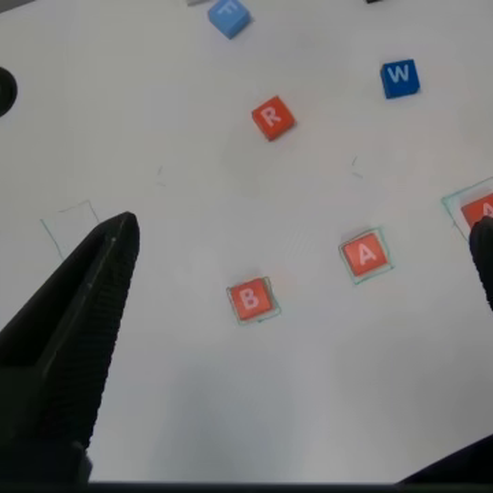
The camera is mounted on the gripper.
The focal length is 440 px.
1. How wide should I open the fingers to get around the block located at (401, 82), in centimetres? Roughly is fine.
It's about 3 centimetres across.
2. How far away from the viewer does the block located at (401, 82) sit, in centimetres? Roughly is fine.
Depth: 42 centimetres.
